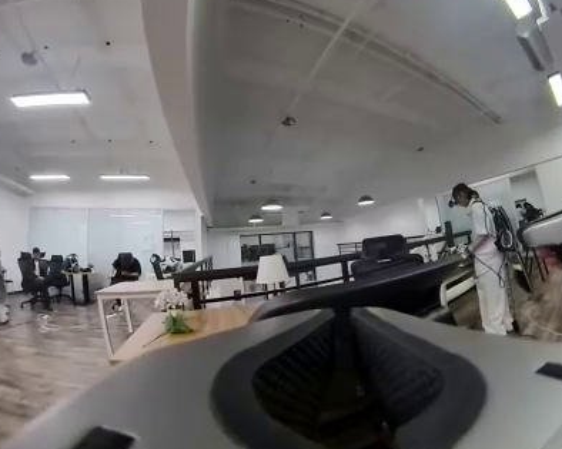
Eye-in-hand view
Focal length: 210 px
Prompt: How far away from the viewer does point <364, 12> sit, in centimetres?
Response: 140.8 cm

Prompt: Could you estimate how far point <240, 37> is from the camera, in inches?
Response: 75.8 in

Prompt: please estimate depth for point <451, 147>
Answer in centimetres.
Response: 400.8 cm

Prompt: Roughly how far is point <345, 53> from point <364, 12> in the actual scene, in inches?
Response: 26.4 in

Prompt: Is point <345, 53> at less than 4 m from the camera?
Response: yes

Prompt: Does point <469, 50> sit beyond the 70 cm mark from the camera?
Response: yes

